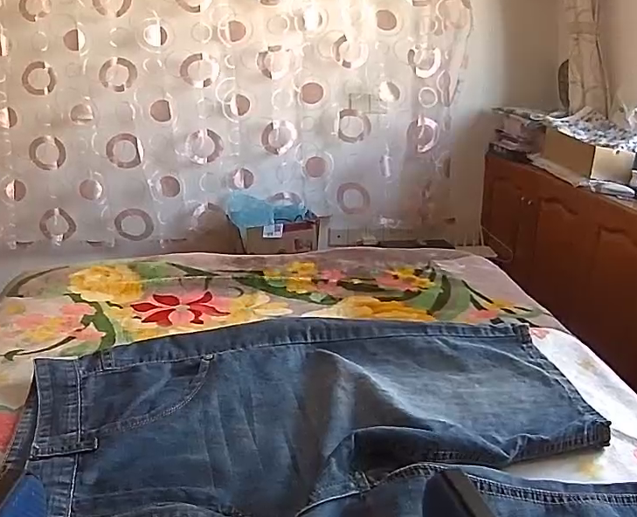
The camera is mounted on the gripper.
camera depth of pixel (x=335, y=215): 2.31 m
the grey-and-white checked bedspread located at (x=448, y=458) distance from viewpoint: No grey-and-white checked bedspread visible
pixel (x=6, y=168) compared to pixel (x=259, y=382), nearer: Pixel (x=259, y=382)
